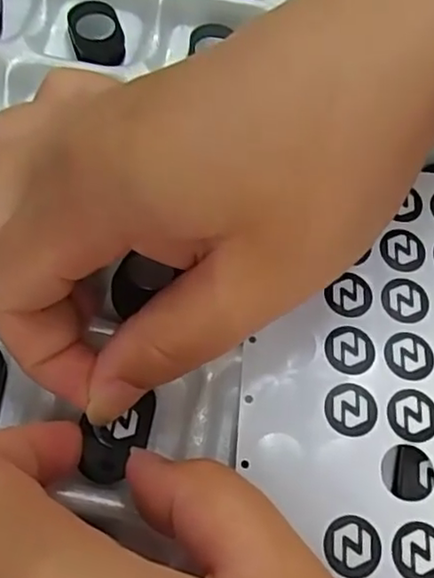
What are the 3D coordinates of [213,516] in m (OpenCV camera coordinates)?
(-0.001, 0.046, 0.133)

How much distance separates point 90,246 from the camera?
13.6 centimetres

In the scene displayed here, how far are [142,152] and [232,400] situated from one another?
8.3cm

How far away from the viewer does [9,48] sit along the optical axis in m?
0.212

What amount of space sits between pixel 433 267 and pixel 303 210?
0.251 ft

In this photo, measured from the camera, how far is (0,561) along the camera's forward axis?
10.1cm

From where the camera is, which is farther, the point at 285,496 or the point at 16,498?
the point at 285,496

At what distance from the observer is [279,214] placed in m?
0.133

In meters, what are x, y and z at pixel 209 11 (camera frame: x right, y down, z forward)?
(-0.003, -0.103, 0.234)

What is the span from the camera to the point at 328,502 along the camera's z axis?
0.163 m

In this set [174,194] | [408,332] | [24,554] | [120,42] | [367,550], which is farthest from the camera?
[120,42]

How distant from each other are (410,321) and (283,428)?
0.049 m

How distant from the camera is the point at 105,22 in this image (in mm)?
226

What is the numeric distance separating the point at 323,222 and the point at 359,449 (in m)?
0.066

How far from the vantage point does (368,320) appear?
0.184m

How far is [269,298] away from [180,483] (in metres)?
0.045

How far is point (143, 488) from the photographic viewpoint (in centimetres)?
15.0

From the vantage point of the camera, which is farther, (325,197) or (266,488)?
(266,488)

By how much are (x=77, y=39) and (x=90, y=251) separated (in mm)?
119

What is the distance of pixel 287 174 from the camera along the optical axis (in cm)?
12.9

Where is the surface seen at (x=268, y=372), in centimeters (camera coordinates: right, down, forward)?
(1.4, 2.3, 17.6)

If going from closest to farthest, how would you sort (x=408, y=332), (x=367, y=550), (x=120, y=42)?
(x=367, y=550)
(x=408, y=332)
(x=120, y=42)

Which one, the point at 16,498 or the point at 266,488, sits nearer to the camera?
the point at 16,498
